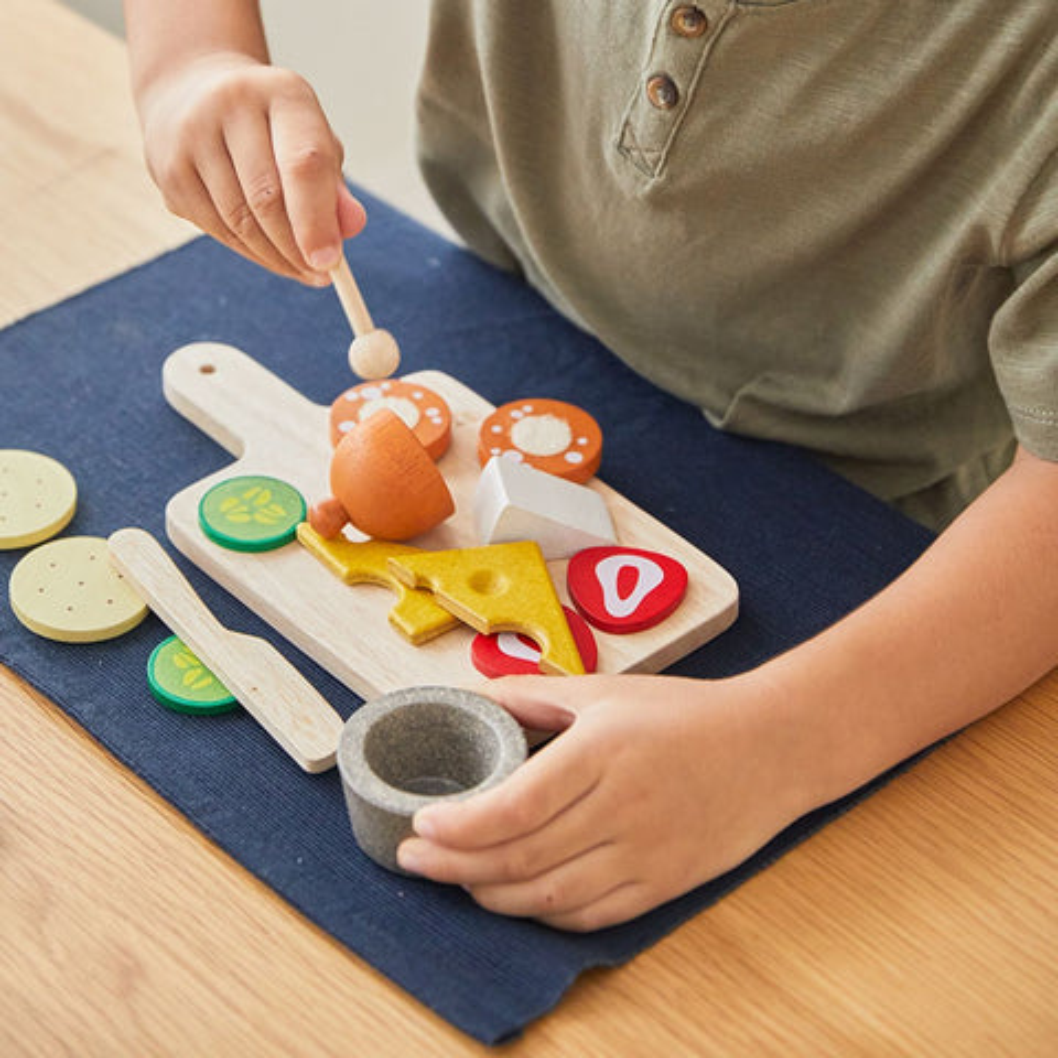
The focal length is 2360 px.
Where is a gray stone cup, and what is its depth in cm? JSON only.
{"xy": [419, 759], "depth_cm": 77.7}
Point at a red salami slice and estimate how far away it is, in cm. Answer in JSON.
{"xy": [624, 587], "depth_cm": 85.0}
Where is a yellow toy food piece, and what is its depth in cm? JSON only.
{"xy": [499, 596], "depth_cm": 83.2}
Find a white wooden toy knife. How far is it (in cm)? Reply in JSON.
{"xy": [232, 655], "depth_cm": 81.9}
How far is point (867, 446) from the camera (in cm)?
95.6
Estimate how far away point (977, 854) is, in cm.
78.2
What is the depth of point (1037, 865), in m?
0.78
